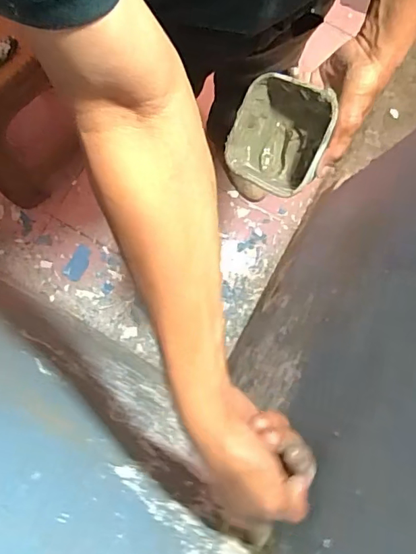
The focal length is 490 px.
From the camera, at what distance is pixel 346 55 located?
1.589ft

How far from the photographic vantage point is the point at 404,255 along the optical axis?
50.8 centimetres

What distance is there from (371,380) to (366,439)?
0.059 meters

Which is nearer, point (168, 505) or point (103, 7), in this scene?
point (103, 7)

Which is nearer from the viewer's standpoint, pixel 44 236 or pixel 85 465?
pixel 85 465

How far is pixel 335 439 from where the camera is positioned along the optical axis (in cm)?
44.1

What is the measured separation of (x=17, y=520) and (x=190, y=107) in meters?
0.282

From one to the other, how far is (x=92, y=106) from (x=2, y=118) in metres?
0.709

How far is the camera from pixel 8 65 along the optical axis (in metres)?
0.833

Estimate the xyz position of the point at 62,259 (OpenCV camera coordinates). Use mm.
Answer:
(-387, -51, 1273)

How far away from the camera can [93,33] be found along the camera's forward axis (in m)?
0.258

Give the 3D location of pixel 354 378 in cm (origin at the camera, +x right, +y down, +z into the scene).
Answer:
(13.5, 9.1, 47.4)

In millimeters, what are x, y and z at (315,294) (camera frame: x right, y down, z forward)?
(164, 24, 769)

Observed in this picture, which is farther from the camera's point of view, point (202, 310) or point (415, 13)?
point (415, 13)

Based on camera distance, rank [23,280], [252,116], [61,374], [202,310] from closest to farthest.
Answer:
[202,310] → [252,116] → [61,374] → [23,280]

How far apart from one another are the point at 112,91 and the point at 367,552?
322 millimetres

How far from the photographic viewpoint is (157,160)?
1.090 ft

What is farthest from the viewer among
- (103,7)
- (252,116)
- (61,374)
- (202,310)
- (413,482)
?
(61,374)

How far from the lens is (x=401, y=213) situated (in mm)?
575

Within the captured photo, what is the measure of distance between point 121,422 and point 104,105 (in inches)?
17.02

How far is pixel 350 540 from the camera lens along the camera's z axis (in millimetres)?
345

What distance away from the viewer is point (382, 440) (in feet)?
1.218

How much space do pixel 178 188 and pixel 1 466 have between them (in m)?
0.225
